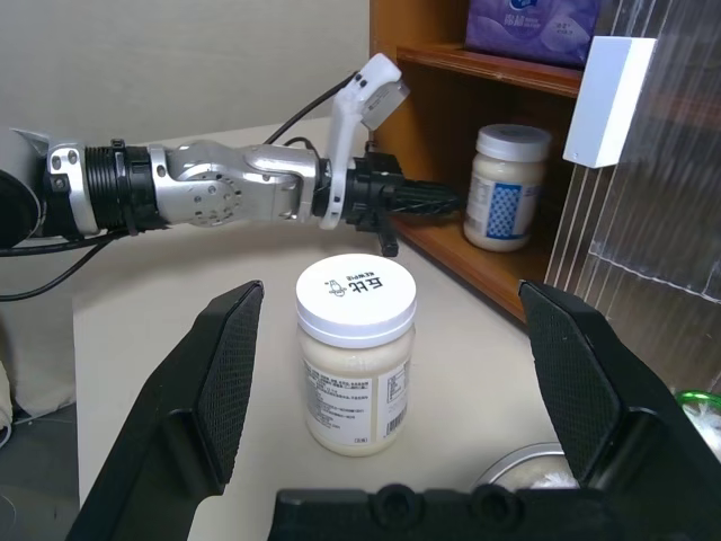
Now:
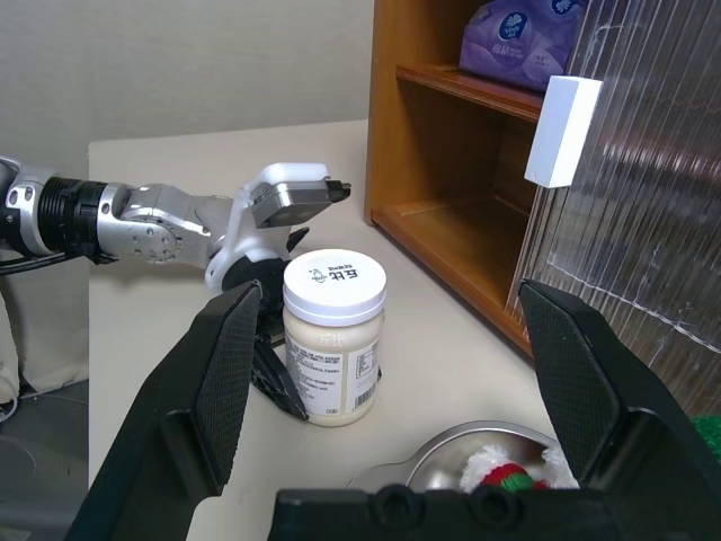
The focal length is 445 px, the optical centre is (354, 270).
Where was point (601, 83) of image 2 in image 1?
[654, 42]
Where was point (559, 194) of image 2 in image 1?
[603, 175]
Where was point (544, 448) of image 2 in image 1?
hidden
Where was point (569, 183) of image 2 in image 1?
[616, 161]
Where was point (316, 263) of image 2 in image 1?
[332, 272]
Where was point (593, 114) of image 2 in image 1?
[644, 79]
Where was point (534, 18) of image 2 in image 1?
out of view
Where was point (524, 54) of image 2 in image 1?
[542, 23]
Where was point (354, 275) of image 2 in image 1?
[378, 284]
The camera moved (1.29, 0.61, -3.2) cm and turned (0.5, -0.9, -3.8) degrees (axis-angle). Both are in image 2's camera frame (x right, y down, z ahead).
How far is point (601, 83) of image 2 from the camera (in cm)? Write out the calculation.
Same point in image 1: (654, 42)
Lens distortion: small
With the camera's turn undone = (654, 42) rotated by (-0.5, 0.9, 3.8) degrees = (677, 65)
Shift in x = 677 − 601 = 76 px
Pixels from centre = 677 − 354 = 323 px
Depth = (focal length × move right − pixels from centre × move ahead) ÷ shift = (445 × 1.29 − 323 × (-3.2)) ÷ 76 = (574.05 − (-1033.6)) ÷ 76 = 1607.65 ÷ 76 = 21.2 cm
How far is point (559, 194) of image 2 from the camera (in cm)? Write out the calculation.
Same point in image 1: (603, 175)
Lens distortion: small
With the camera's turn undone = (603, 175) rotated by (-0.5, 0.9, 3.8) degrees = (618, 195)
Shift in x = 618 − 559 = 59 px
Pixels from centre = 618 − 354 = 264 px
Depth = (focal length × move right − pixels from centre × move ahead) ÷ shift = (445 × 1.29 − 264 × (-3.2)) ÷ 59 = (574.05 − (-844.8)) ÷ 59 = 1418.85 ÷ 59 = 24.0 cm
